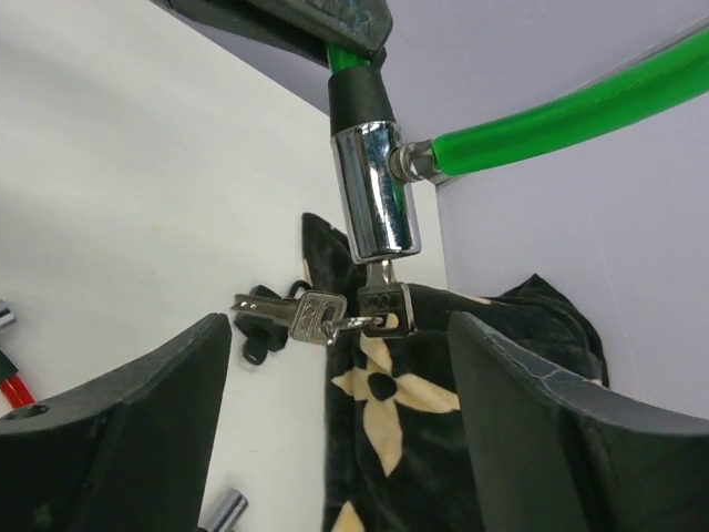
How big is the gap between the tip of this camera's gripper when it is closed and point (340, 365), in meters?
0.40

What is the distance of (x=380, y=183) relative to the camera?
135mm

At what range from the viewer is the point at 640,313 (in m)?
0.62

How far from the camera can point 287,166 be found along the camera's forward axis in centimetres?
61.3

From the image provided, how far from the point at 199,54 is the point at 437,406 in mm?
479

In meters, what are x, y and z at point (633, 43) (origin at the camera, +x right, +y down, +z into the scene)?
(0.385, -0.307, 0.666)

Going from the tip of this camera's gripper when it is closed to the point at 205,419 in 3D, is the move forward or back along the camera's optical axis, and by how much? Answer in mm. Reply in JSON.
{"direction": "back", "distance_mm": 31}

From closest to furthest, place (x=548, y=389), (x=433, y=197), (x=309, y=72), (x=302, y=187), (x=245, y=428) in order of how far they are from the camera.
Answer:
(x=548, y=389)
(x=245, y=428)
(x=302, y=187)
(x=309, y=72)
(x=433, y=197)

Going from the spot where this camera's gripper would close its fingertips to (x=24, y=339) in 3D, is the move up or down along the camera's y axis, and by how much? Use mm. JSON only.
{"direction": "down", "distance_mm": 37}

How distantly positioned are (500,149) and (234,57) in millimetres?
576

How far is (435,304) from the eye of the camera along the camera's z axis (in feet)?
1.74

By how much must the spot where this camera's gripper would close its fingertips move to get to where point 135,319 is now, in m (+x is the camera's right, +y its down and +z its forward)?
(-0.184, 0.029, 0.258)

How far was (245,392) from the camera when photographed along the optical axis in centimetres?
46.1

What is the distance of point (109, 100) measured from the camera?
1.505 ft

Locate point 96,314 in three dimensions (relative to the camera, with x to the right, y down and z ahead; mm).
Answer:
(-211, 39, 386)

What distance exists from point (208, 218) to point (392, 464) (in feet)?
1.01

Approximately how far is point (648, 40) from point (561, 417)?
30.35 inches

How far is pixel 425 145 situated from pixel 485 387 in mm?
64

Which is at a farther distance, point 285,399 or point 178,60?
point 178,60

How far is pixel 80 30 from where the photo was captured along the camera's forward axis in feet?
1.51

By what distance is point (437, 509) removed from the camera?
1.396 ft

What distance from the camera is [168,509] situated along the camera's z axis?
0.10 metres

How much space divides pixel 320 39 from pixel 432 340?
372mm

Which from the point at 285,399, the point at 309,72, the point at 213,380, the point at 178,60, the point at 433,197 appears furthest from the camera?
the point at 433,197

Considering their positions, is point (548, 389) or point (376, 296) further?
point (376, 296)

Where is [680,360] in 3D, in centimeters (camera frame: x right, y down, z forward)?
(39.2, 11.4, 57.9)

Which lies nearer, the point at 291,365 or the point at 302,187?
the point at 291,365
